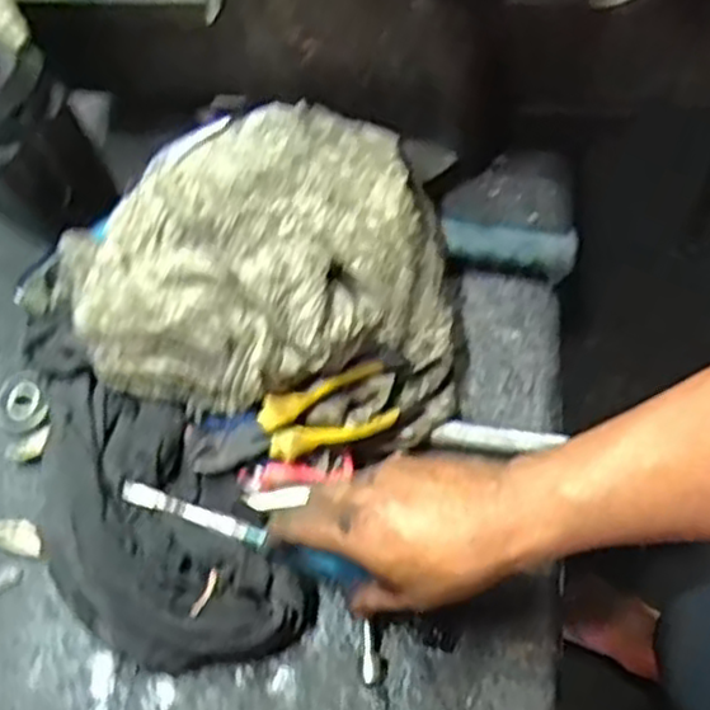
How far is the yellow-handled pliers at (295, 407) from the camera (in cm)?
59.8
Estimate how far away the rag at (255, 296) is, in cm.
62.4
